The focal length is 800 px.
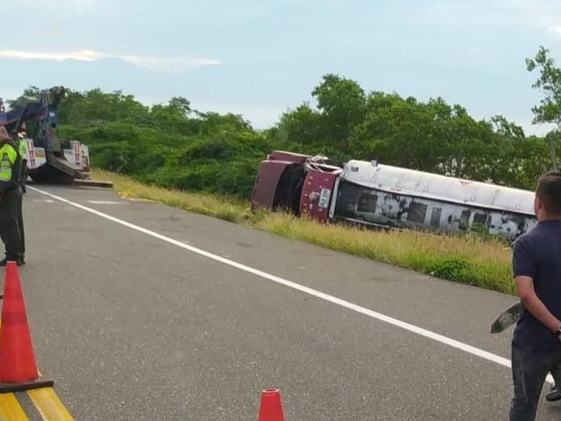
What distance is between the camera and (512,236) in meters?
15.9

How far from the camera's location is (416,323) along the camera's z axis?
827 cm

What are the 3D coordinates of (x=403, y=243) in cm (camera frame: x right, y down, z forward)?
(207, 56, 1356)

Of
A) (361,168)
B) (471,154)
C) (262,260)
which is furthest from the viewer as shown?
(471,154)

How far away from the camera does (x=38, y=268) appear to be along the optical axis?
1069 cm

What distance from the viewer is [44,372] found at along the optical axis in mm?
5997

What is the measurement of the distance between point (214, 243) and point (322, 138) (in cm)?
3000

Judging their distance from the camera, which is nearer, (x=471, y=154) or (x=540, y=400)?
(x=540, y=400)

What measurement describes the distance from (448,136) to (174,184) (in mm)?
11832

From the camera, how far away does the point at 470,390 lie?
19.7 feet

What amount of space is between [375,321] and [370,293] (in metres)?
1.69

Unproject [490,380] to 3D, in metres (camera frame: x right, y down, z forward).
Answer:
(1.65, 1.34, 6.31)

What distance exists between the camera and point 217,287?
9.77m

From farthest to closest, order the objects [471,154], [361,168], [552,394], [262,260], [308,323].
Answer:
[471,154] > [361,168] > [262,260] > [308,323] > [552,394]

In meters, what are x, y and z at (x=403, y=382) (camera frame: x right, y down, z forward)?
(0.94, 1.31, 6.12)

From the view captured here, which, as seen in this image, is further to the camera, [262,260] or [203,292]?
[262,260]

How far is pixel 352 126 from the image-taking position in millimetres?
41529

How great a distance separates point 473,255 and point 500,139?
22439mm

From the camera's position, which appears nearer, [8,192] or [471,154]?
[8,192]

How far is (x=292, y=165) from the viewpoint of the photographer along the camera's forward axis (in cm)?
2025

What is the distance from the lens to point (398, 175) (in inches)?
729

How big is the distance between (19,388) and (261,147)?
1334 inches

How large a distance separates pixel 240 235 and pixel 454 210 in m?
4.67
